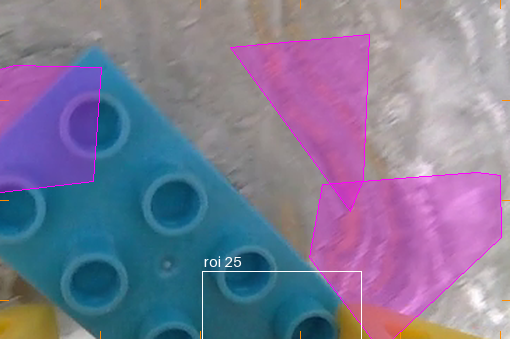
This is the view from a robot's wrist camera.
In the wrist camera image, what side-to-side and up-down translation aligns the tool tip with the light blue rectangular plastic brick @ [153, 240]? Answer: Left: 0.6 cm, then up: 2.2 cm.
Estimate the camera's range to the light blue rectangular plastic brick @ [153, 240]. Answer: 8.1 cm.
